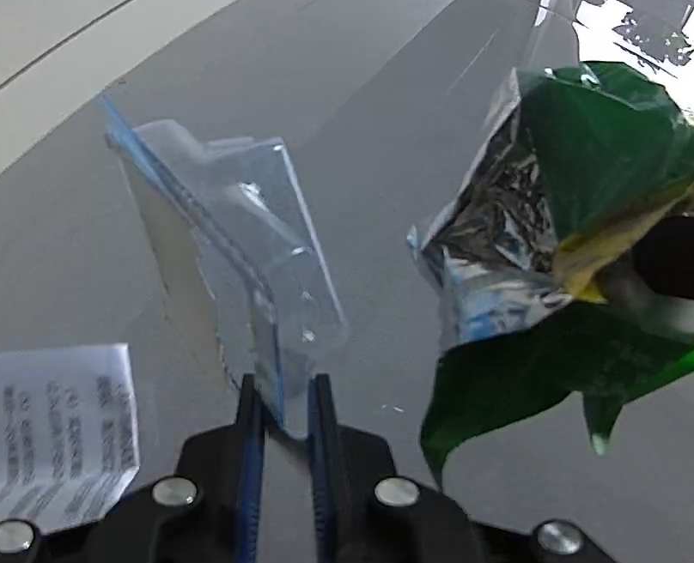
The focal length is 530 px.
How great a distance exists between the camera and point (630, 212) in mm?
102

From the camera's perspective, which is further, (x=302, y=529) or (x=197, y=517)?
(x=302, y=529)

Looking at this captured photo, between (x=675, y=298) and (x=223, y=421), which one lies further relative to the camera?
(x=223, y=421)

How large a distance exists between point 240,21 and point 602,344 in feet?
1.053

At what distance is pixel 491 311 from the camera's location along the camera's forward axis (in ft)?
0.357

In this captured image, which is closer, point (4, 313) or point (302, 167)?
point (4, 313)

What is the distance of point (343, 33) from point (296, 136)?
109mm

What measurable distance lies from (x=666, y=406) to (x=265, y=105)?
0.263 m

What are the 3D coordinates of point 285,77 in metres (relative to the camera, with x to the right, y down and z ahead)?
(-0.035, -0.122, 0.298)

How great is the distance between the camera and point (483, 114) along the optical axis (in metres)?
0.300

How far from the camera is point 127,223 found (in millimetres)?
233

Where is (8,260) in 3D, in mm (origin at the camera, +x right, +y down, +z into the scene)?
(-162, -9, 215)

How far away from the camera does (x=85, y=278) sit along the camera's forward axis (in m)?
0.216

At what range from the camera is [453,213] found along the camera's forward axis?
4.90 inches

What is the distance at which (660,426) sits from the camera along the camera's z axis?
0.680 ft

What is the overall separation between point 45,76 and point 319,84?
159 millimetres

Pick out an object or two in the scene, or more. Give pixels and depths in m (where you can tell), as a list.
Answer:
- blue card (233,237)
- grey floor (456,65): 0.323 m
- folded printed leaflet (1,443): 0.160 m

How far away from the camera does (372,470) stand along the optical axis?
8.9 cm
